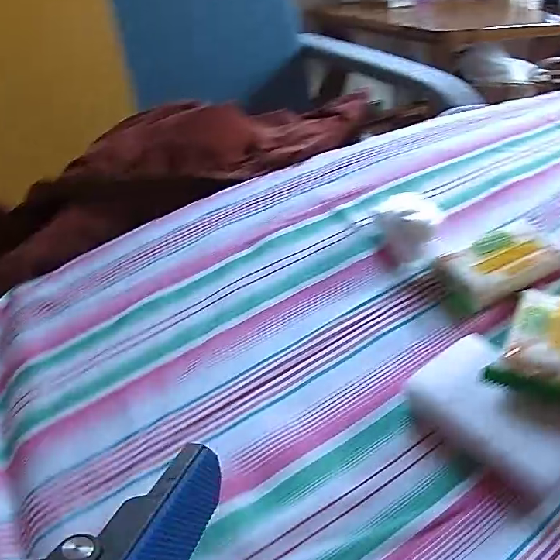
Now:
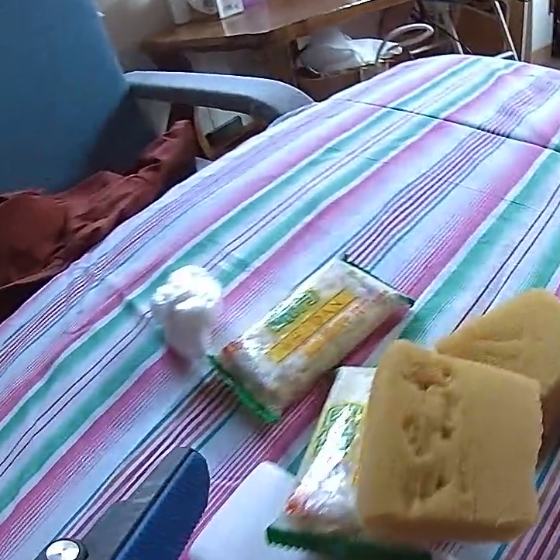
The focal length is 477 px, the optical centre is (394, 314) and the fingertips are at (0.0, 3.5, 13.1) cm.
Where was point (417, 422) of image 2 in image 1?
out of view
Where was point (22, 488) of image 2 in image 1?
[217, 327]
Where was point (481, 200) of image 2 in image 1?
out of view
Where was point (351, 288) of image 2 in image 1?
[536, 241]
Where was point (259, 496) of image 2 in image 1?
[471, 352]
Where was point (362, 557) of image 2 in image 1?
[551, 396]
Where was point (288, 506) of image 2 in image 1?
[507, 351]
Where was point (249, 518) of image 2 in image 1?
[462, 365]
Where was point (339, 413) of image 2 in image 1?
[533, 311]
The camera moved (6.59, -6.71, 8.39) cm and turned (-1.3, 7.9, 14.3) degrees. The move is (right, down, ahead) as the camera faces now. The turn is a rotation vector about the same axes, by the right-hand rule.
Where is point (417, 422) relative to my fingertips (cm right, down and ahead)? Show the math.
Match in image 1: out of view, so can't triangulate
Depth by eye ≈ 15.1 cm
Right of the camera = (x - centre x) * depth / focal length = (417 - 394) * 15.1 / 477 = 0.7 cm
Down from the camera = (y - centre y) * depth / focal length = (422 - 314) * 15.1 / 477 = 3.4 cm
Offset = (right, down, depth) - fingertips = (0.7, 3.4, 15.1) - (0.0, 3.5, 13.1) = (0.7, -0.1, 2.0) cm
Between the fingers? no
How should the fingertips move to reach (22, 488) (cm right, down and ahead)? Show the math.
Match in image 1: (217, 327)
Lens distortion: too large to triangulate
Depth by eye ≈ 20.3 cm
Right of the camera ≈ -22.0 cm
Down from the camera ≈ 10.3 cm
Offset = (right, down, depth) - fingertips = (-22.0, 10.3, 20.3) - (0.0, 3.5, 13.1) = (-22.0, 6.8, 7.2) cm
Between the fingers? no
